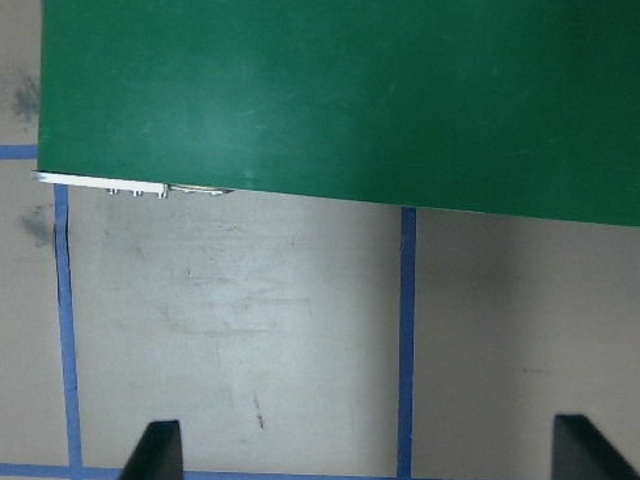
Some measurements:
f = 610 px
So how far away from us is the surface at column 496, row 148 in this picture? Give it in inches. 13.0in
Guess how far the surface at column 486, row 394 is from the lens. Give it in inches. 16.8in
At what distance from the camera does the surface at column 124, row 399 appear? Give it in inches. 17.5in
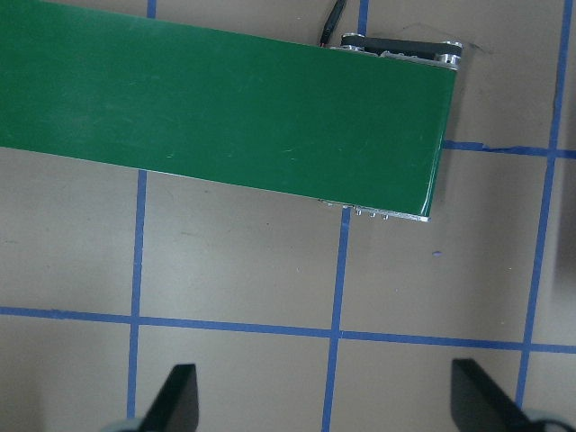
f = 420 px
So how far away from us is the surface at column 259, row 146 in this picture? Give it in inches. 16.6in
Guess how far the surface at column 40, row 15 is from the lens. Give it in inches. 16.2in
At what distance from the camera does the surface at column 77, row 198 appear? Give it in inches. 19.4in
